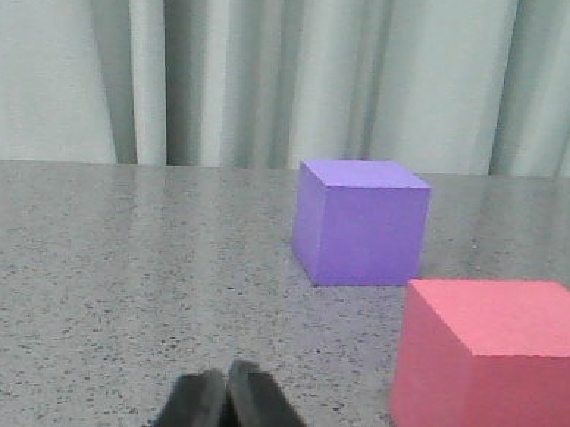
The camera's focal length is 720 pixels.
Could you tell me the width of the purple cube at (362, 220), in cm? 8.1 cm
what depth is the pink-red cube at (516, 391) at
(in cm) 22.6 cm
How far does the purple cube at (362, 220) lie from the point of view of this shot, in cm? 40.1 cm
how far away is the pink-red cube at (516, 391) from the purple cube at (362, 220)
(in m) 0.185 m
